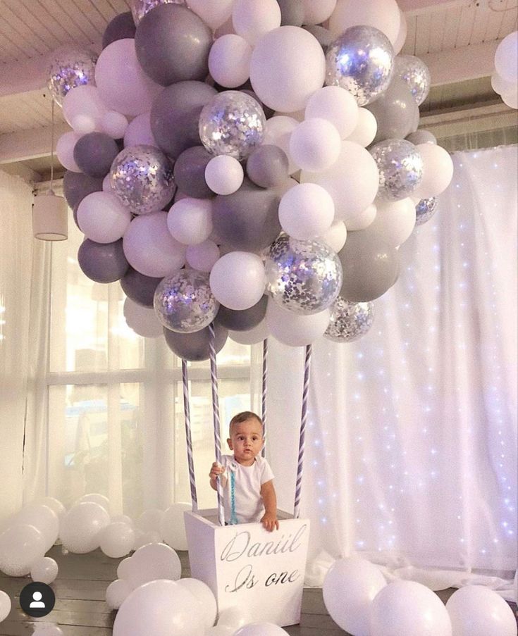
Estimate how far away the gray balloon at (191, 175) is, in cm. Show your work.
Endpoints: (196, 146), (196, 198)
Real size ≈ 16.1 cm
Size in pixels = 198 - 146 = 52 px
Focal length ≈ 620 px
Depth = focal length × real size / size in pixels = 620 × 16.1 / 52 = 192.0 cm
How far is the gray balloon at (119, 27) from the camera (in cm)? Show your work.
Endpoints: (102, 37), (135, 26)
Real size ≈ 12.5 cm
Size in pixels = √((135 - 102)² + (37 - 26)²) = 35 px
Depth = focal length × real size / size in pixels = 620 × 12.5 / 35 = 221.4 cm
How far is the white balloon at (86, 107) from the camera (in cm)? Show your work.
Endpoints: (82, 85), (82, 136)
Real size ≈ 17.5 cm
Size in pixels = 136 - 85 = 51 px
Depth = focal length × real size / size in pixels = 620 × 17.5 / 51 = 212.7 cm
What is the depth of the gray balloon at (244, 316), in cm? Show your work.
Endpoints: (215, 322), (266, 309)
Real size ≈ 18.2 cm
Size in pixels = √((266 - 215)² + (322 - 309)²) = 53 px
Depth = focal length × real size / size in pixels = 620 × 18.2 / 53 = 212.9 cm
